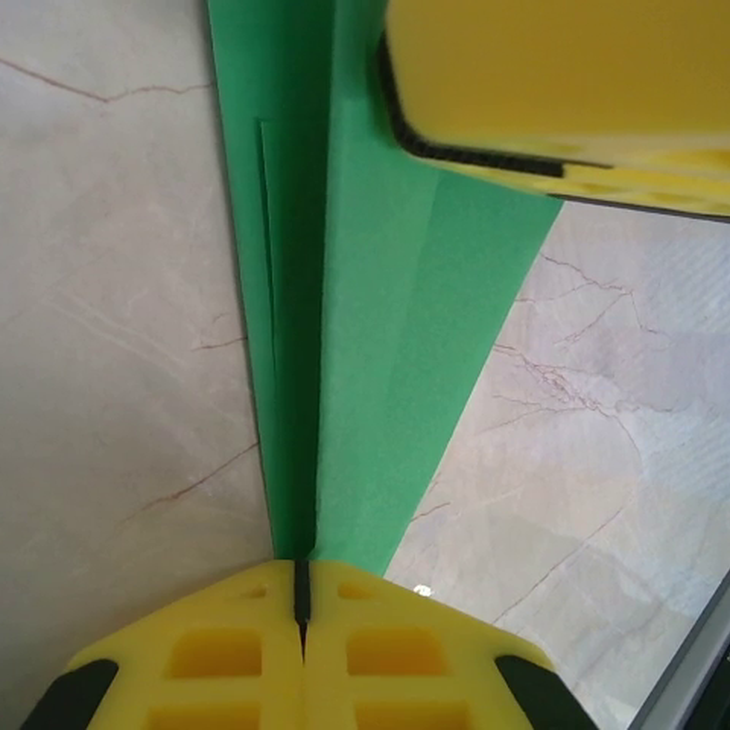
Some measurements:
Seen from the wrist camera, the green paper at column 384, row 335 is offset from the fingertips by 1.2cm right.
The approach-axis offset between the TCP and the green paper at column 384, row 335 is 1.7cm.
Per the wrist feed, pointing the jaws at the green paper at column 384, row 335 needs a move up.
